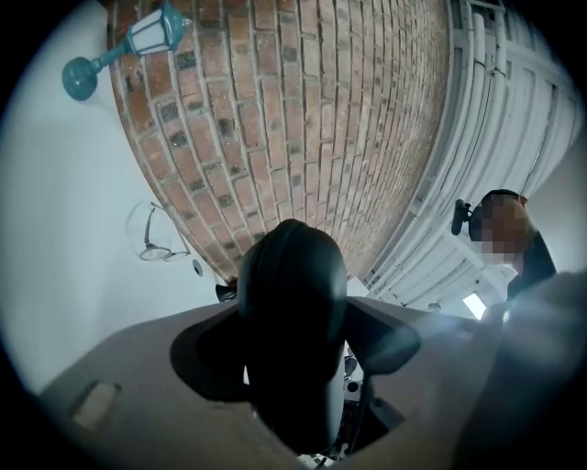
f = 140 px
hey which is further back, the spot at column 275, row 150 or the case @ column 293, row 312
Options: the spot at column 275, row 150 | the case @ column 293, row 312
the spot at column 275, row 150

